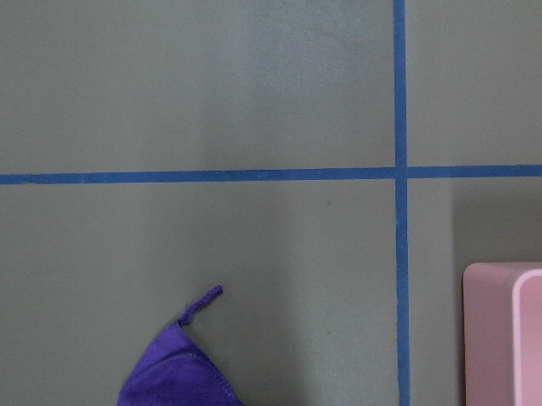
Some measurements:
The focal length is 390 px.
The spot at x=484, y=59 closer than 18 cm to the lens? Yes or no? no
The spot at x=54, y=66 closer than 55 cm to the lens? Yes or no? yes
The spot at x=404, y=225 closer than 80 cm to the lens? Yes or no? yes
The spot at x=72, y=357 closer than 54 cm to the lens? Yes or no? yes
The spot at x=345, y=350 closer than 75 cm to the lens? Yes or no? yes
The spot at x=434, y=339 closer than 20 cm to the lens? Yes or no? no
